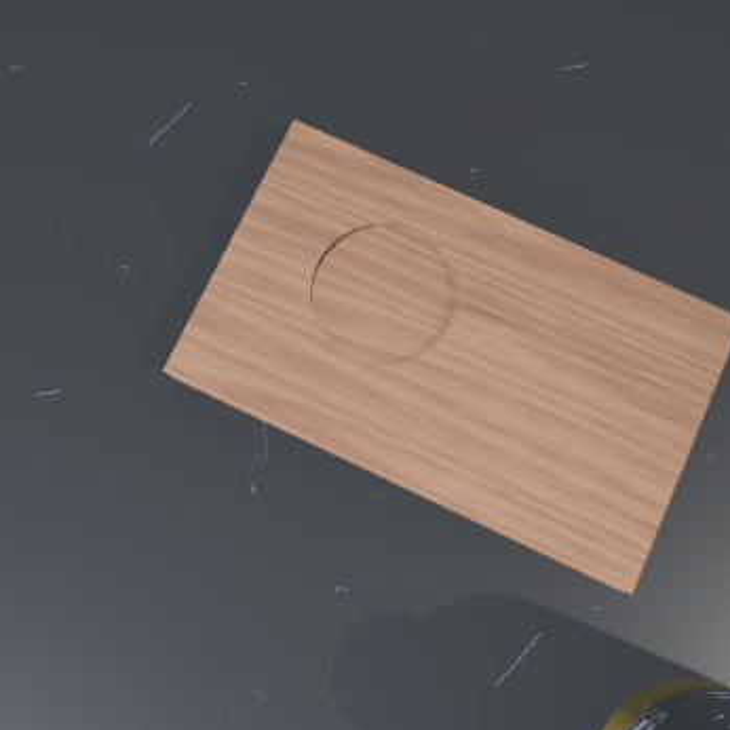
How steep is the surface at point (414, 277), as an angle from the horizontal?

Around 0 degrees.

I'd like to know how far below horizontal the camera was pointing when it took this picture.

Around 80 degrees.

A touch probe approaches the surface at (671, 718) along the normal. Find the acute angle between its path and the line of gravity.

Around 90 degrees.

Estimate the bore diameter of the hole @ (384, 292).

Around 4.2 cm.

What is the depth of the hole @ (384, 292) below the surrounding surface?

Around 0.4 cm.

